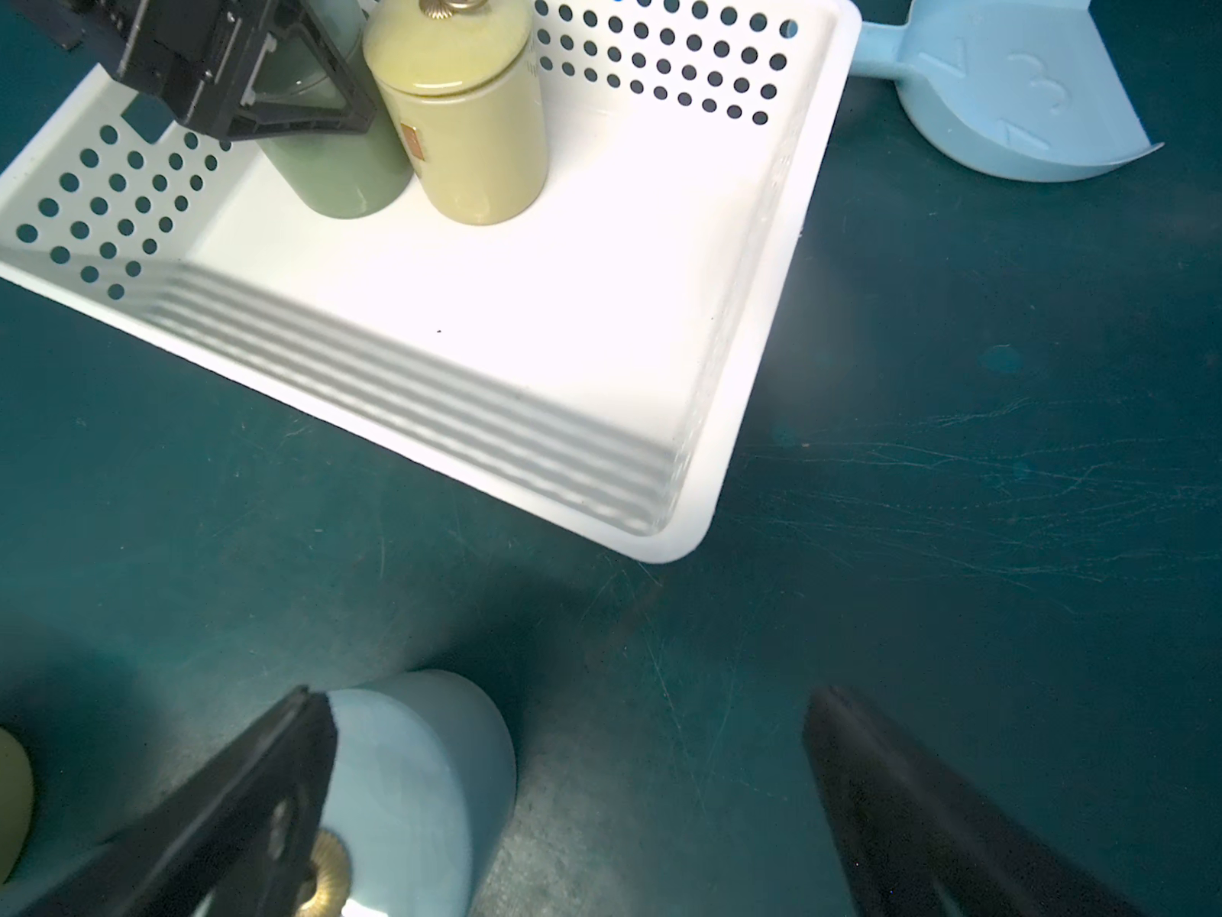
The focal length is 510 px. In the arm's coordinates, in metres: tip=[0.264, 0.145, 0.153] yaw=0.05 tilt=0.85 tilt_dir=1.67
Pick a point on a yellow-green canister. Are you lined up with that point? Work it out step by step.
Yellow-green canister: at (470, 118)
Spot straight below the gripper: (581, 690)
Gap right in the image ≈ -0.048 m
Gap up in the image ≈ 0.232 m
Image right, in the arm's axes = (cos(yaw), sin(yaw)) = (cos(0.05), sin(0.05)) = (0.999, 0.050)
Image up, in the arm's axes = (-sin(yaw), cos(yaw)) = (-0.050, 0.999)
Move = gap right × image right + gap up × image up = -0.048 × (0.999, 0.050) + 0.232 × (-0.050, 0.999) = (-0.060, 0.229) m
Goal = tip + move = (0.264, 0.145) + (-0.060, 0.229) = (0.204, 0.374) m
Length of the move = √((-0.060)² + 0.229²) = 0.237 m
Lined up (within 0.02 m)? 0.237 ≥ 0.02, so no
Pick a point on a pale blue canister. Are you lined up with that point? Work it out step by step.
Pale blue canister: at (413, 777)
Spot straight below the gripper: (581, 690)
Gap right in the image ≈ -0.046 m
Gap up in the image ≈ -0.018 m
Image right, in the arm's axes = (cos(yaw), sin(yaw)) = (cos(0.05), sin(0.05)) = (0.999, 0.050)
Image up, in the arm's axes = (-sin(yaw), cos(yaw)) = (-0.050, 0.999)
Move = gap right × image right + gap up × image up = -0.046 × (0.999, 0.050) + (-0.018) × (-0.050, 0.999) = (-0.045, -0.020) m
Goal = tip + move = (0.264, 0.145) + (-0.045, -0.020) = (0.219, 0.125) m
Length of the move = √((-0.045)² + (-0.020)²) = 0.049 m
Lined up (within 0.02 m)? 0.049 ≥ 0.02, so no
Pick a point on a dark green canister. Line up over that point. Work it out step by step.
Dark green canister: at (344, 175)
Spot straight below the gripper: (581, 690)
Gap right in the image ≈ -0.128 m
Gap up in the image ≈ 0.243 m
Image right, in the arm's axes = (cos(yaw), sin(yaw)) = (cos(0.05), sin(0.05)) = (0.999, 0.050)
Image up, in the arm's axes = (-sin(yaw), cos(yaw)) = (-0.050, 0.999)
Move = gap right × image right + gap up × image up = -0.128 × (0.999, 0.050) + 0.243 × (-0.050, 0.999) = (-0.140, 0.236) m
Goal = tip + move = (0.264, 0.145) + (-0.140, 0.236) = (0.124, 0.381) m
Length of the move = √((-0.140)² + 0.236²) = 0.274 m
Lined up before the move (within 0.02 m)? 0.274 ≥ 0.02, so no
